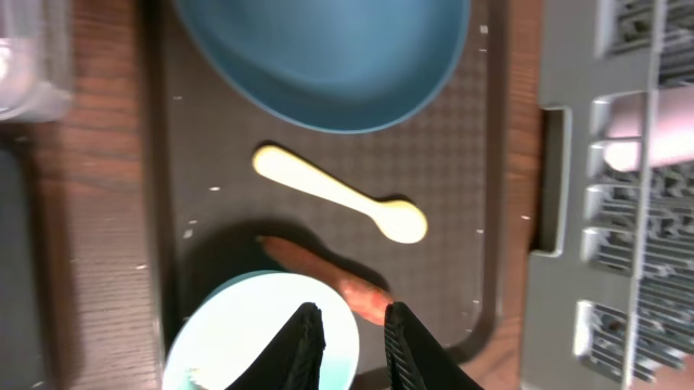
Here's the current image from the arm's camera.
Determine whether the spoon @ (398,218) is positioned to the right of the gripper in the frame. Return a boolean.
True
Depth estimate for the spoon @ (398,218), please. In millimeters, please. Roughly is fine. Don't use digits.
Two hundred ninety-six millimetres
